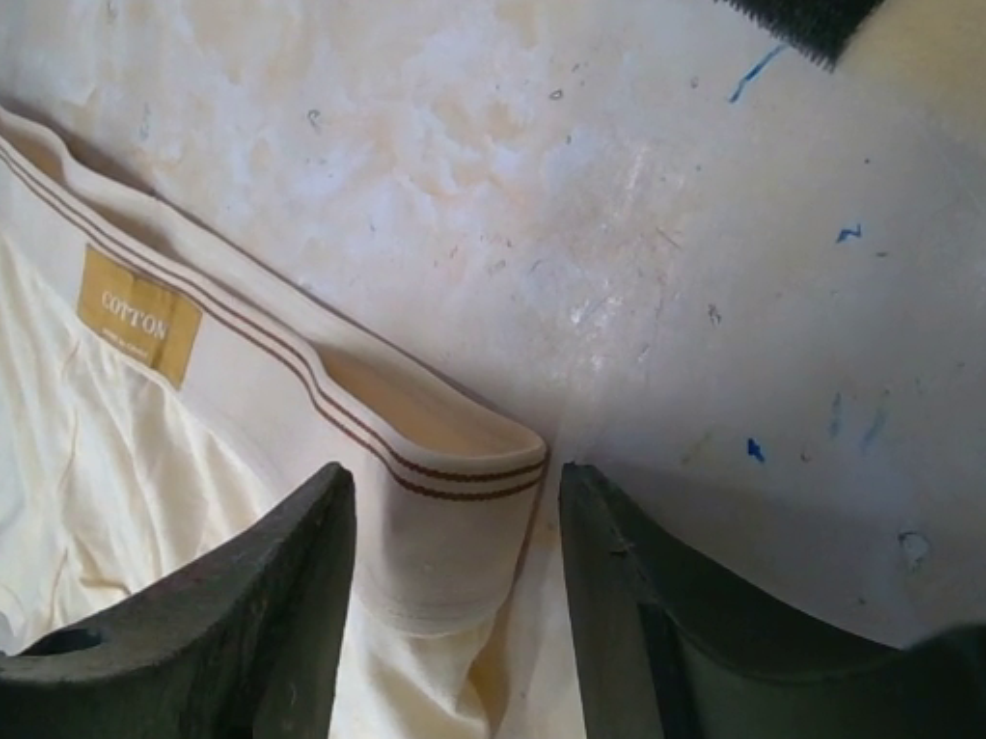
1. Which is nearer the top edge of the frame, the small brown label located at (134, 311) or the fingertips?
the small brown label located at (134, 311)
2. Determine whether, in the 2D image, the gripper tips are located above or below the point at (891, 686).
above
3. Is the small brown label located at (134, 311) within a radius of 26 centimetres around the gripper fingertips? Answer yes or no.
yes
